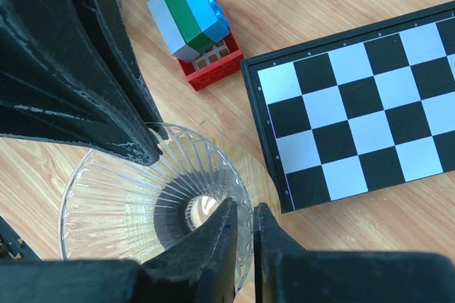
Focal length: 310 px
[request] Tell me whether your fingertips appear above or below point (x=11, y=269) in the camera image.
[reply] above
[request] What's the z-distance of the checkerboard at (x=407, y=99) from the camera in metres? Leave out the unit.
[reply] 0.292
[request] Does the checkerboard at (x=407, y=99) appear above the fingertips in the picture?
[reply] yes
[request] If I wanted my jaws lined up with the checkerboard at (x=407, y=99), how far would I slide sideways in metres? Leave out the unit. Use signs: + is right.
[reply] 0.148
